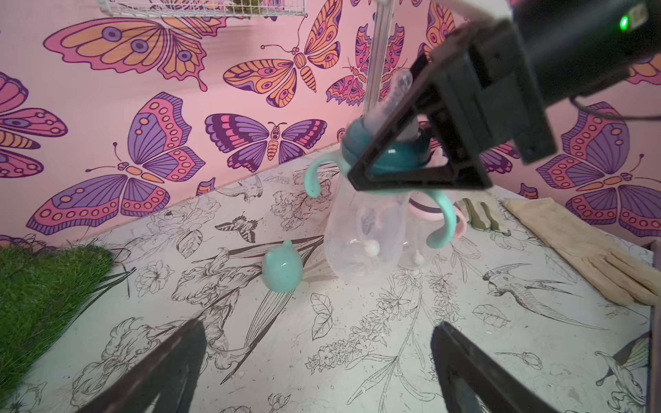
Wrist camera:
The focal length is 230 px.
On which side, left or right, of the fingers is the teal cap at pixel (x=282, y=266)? Left.
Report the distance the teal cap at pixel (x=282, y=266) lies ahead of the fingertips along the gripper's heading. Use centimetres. 21.0 cm.
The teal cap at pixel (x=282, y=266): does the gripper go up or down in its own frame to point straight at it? Down.
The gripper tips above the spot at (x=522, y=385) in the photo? Yes.
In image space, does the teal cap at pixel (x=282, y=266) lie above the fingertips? Yes.
